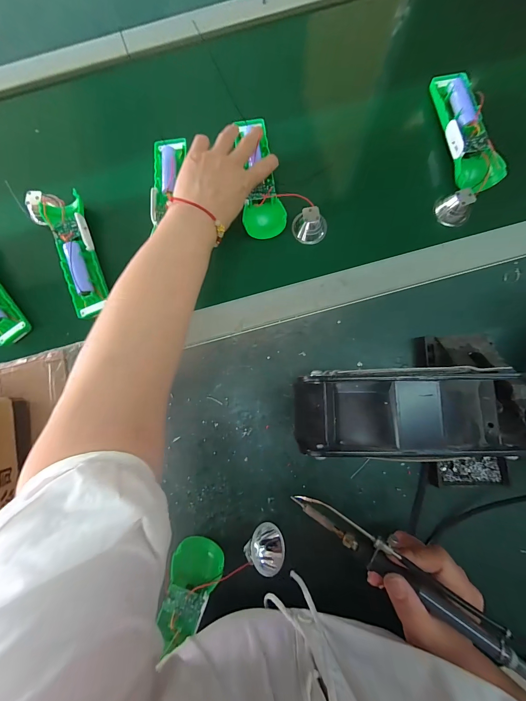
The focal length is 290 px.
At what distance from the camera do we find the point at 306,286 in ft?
1.131

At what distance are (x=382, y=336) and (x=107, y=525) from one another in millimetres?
307

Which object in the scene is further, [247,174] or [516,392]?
[247,174]

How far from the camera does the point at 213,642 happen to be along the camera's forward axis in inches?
8.74

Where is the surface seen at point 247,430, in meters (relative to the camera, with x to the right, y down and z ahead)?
(-0.017, 0.091, 0.325)

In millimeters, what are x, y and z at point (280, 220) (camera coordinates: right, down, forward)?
(21, -157, 344)

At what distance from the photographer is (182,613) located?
27.2 centimetres

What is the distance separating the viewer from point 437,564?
0.756 feet

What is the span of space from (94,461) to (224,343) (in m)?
0.206

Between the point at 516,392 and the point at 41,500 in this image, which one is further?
the point at 516,392

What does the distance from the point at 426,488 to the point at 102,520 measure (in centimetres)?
30.8

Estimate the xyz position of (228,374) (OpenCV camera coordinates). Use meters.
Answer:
(-0.041, 0.028, 0.335)

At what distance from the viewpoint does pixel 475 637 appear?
0.686 ft

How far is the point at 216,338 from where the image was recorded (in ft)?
1.129

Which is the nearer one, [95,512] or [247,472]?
[95,512]

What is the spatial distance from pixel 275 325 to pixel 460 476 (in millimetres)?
255

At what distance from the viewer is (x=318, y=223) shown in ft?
1.131

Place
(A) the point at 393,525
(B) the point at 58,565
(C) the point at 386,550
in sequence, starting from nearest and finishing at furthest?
(B) the point at 58,565 < (C) the point at 386,550 < (A) the point at 393,525

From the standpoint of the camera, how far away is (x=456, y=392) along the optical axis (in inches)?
7.53

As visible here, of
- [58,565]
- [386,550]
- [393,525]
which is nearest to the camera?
[58,565]

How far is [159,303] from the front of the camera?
22.0 cm

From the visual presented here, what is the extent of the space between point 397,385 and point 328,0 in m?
0.520

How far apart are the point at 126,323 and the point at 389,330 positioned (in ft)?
0.911
